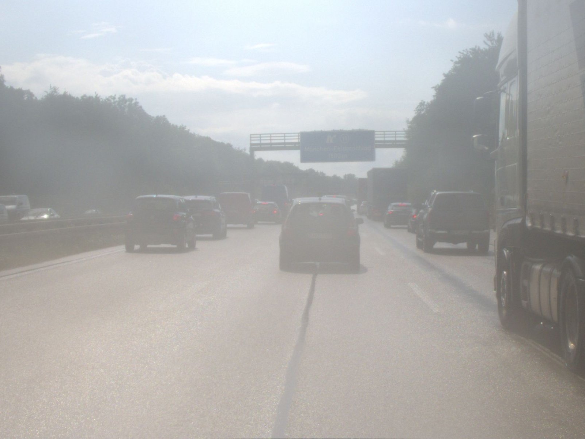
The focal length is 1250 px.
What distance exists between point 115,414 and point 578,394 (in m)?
3.74

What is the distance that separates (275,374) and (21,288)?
1112 cm

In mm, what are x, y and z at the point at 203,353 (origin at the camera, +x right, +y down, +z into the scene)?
(-884, 1324, 12482)

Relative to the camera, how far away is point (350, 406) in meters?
9.39

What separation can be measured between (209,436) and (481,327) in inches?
297

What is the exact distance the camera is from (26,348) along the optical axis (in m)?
12.8

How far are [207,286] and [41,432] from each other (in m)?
13.6

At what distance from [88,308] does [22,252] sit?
1285 centimetres

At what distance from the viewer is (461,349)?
42.4 ft

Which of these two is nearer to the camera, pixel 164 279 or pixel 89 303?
pixel 89 303

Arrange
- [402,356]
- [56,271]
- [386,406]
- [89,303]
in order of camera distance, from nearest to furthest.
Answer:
[386,406]
[402,356]
[89,303]
[56,271]

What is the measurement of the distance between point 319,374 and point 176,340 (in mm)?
3179

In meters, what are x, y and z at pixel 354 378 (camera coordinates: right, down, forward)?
(0.53, 1.35, 10.68)

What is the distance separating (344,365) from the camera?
1156cm

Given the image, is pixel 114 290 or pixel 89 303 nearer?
pixel 89 303

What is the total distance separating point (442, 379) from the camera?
10.8m

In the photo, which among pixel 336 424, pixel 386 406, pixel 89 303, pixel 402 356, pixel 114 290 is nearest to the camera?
pixel 336 424

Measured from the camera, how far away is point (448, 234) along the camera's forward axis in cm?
3546

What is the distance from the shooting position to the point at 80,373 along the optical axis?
11278 mm

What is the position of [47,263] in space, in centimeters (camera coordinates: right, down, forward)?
(-573, 104, 2940)

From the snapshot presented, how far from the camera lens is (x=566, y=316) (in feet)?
38.7

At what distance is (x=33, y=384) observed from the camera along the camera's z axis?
10.5 meters

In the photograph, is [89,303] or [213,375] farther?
[89,303]
